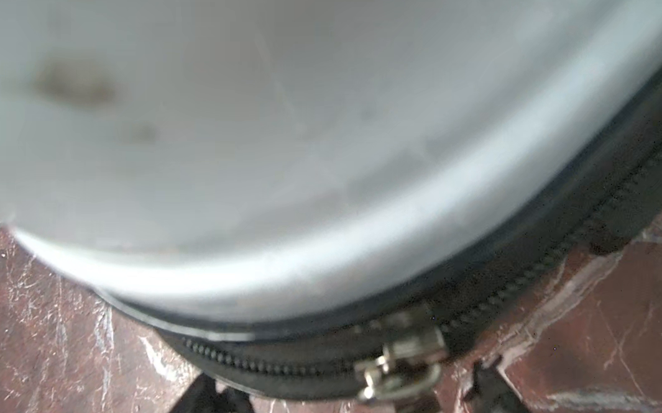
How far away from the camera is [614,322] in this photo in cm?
17.1

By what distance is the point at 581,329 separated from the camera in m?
0.174

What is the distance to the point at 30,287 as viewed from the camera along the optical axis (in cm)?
28.3

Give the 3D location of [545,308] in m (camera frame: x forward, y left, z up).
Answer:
(0.180, -0.091, -0.039)

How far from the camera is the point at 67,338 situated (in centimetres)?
26.0

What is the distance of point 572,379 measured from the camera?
17.1cm

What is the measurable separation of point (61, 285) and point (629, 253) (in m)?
0.311

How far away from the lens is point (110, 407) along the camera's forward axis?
9.32 inches

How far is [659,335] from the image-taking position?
16.5 cm

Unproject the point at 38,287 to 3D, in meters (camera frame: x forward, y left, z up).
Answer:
(0.281, 0.186, -0.046)

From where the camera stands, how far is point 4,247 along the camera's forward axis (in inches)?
11.94

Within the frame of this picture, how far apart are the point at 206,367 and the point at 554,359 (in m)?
0.144

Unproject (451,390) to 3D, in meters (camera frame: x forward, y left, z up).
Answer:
(0.184, -0.051, -0.071)

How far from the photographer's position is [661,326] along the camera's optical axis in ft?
0.542
